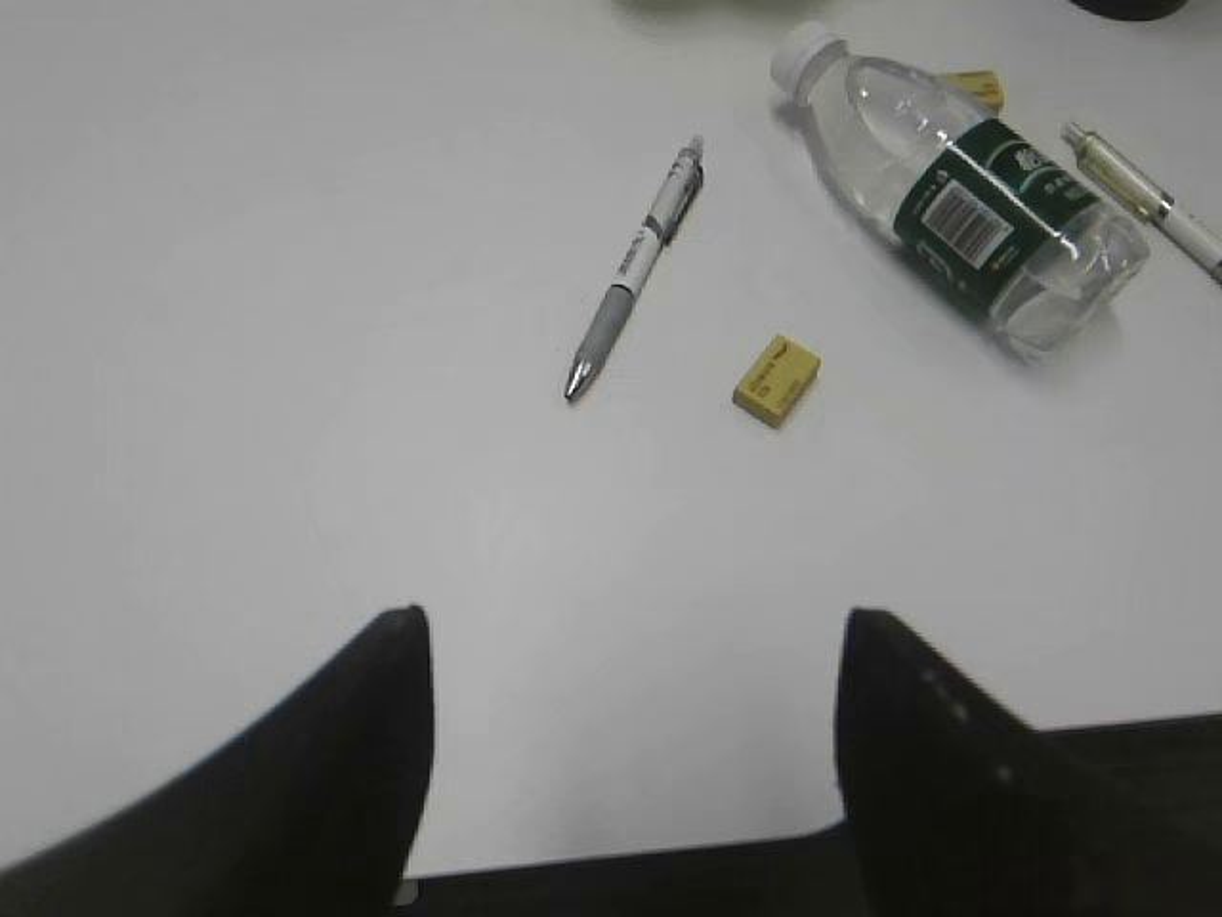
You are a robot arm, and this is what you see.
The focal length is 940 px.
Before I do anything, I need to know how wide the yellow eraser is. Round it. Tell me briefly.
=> Somewhere near 1 inch.
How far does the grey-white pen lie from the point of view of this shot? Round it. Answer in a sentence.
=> It's roughly 16 inches from the lens.
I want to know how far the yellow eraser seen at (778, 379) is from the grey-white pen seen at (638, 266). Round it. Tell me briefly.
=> ~3 inches
